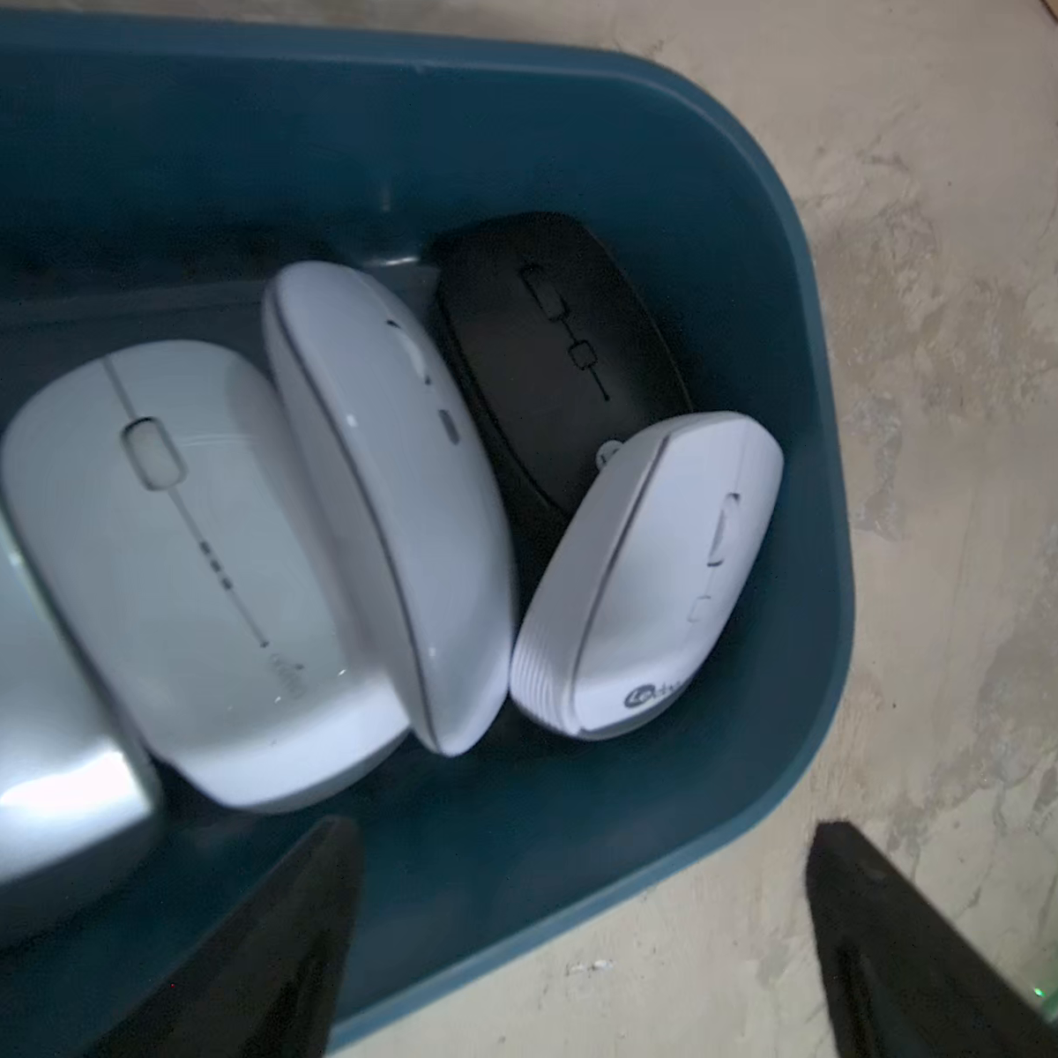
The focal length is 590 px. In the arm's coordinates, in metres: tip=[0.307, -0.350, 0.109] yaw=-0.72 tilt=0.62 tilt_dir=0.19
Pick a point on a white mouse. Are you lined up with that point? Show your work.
White mouse: at (163, 512)
Where the gripper would land if lowered straight down: (472, 695)
Error right in the image ≈ -0.070 m
Error up in the image ≈ 0.051 m
Image right, in the arm's axes = (cos(yaw), sin(yaw)) = (cos(-0.72), sin(-0.72)) = (0.752, -0.659)
Image up, in the arm's axes = (-sin(yaw), cos(yaw)) = (0.659, 0.752)
Move = error right × image right + error up × image up = -0.070 × (0.752, -0.659) + 0.051 × (0.659, 0.752) = (-0.019, 0.084) m
Goal = tip + move = (0.307, -0.350) + (-0.019, 0.084) = (0.288, -0.266) m
Distance to move = √((-0.019)² + 0.084²) = 0.086 m
Lined up (within 0.02 m)? 0.086 ≥ 0.02, so no
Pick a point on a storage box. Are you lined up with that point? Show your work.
Storage box: at (51, 189)
Where the gripper would land if lowered straight down: (472, 695)
Error right in the image ≈ -0.086 m
Error up in the image ≈ 0.108 m
Image right, in the arm's axes = (cos(yaw), sin(yaw)) = (cos(-0.72), sin(-0.72)) = (0.752, -0.659)
Image up, in the arm's axes = (-sin(yaw), cos(yaw)) = (0.659, 0.752)
Move = error right × image right + error up × image up = -0.086 × (0.752, -0.659) + 0.108 × (0.659, 0.752) = (0.007, 0.138) m
Goal = tip + move = (0.307, -0.350) + (0.007, 0.138) = (0.314, -0.212) m
Distance to move = √(0.007² + 0.138²) = 0.138 m
Lined up (within 0.02 m)? 0.138 ≥ 0.02, so no
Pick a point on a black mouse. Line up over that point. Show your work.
Black mouse: at (557, 354)
Where the gripper would land if lowered straight down: (472, 695)
Error right in the image ≈ 0.016 m
Error up in the image ≈ 0.090 m
Image right, in the arm's axes = (cos(yaw), sin(yaw)) = (cos(-0.72), sin(-0.72)) = (0.752, -0.659)
Image up, in the arm's axes = (-sin(yaw), cos(yaw)) = (0.659, 0.752)
Move = error right × image right + error up × image up = 0.016 × (0.752, -0.659) + 0.090 × (0.659, 0.752) = (0.071, 0.057) m
Goal = tip + move = (0.307, -0.350) + (0.071, 0.057) = (0.378, -0.293) m
Distance to move = √(0.071² + 0.057²) = 0.091 m
Lined up before the move (within 0.02 m)? 0.091 ≥ 0.02, so no
